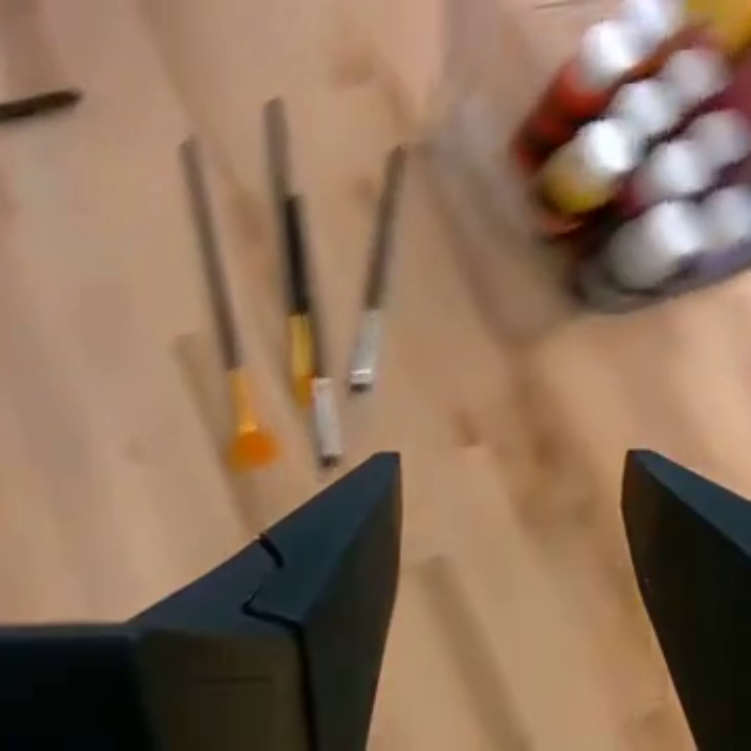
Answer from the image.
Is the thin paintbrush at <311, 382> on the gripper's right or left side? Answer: Left
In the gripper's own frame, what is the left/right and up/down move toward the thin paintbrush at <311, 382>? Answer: Left 9.0 centimeters, down 7.5 centimeters
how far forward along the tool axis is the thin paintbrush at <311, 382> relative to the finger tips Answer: 23.4 centimeters
